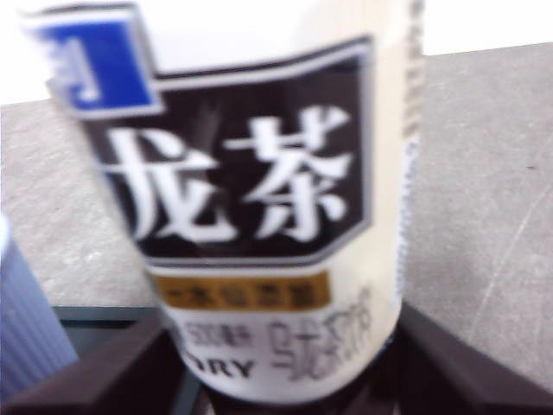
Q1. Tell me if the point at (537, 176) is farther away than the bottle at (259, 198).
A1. Yes

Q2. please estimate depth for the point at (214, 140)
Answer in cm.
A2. Approximately 4.6 cm

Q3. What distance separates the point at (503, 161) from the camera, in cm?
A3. Approximately 30.4 cm

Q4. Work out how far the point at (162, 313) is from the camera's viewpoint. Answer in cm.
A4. Approximately 7.0 cm

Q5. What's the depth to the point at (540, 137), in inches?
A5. Approximately 12.7 in

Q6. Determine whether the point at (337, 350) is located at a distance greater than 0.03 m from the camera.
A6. Yes

